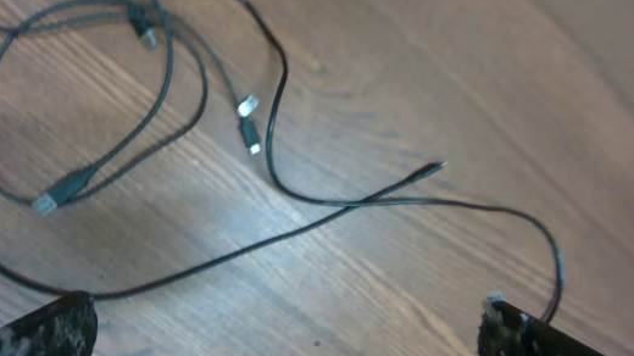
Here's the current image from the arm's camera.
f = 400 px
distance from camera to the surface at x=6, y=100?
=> About 28 cm
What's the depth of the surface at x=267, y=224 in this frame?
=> About 34 cm
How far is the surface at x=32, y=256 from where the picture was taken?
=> About 28 cm
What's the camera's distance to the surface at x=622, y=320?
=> About 49 cm
